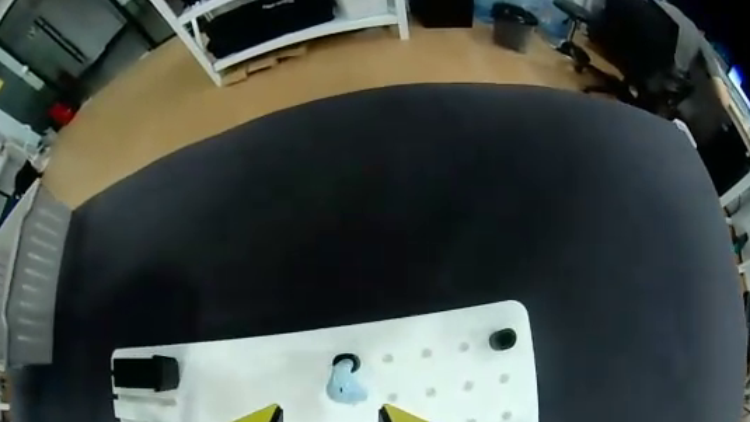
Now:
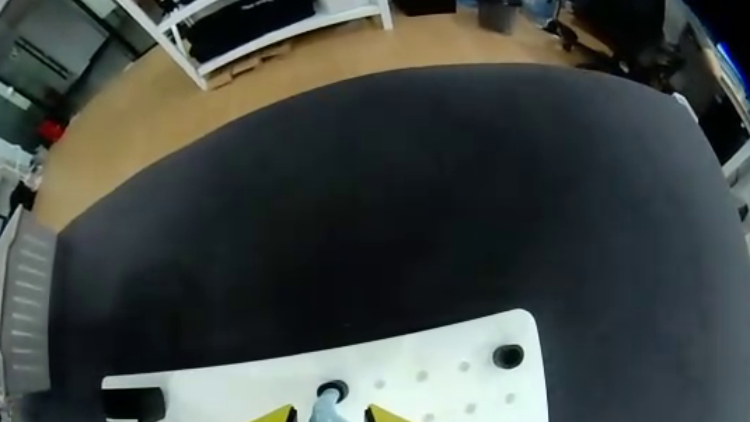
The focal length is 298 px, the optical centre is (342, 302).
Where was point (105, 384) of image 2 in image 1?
[116, 355]
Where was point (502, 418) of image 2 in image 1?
[496, 396]
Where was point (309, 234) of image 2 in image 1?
[330, 224]
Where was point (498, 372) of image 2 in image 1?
[493, 353]
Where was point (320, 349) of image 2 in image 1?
[335, 326]
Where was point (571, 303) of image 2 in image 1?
[560, 299]
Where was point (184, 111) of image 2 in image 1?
[197, 106]
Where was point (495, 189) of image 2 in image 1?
[497, 196]
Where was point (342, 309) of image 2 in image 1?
[357, 291]
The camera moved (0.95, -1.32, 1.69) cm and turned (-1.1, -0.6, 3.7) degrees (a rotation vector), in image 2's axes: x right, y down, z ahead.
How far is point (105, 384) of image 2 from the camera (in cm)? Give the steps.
Same point in image 1: (116, 355)
Lens distortion: too large to triangulate
Depth by eye ≈ 17.7 cm
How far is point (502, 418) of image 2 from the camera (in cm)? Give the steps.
Same point in image 1: (496, 396)
Lens distortion: too large to triangulate
Depth by eye ≈ 11.6 cm
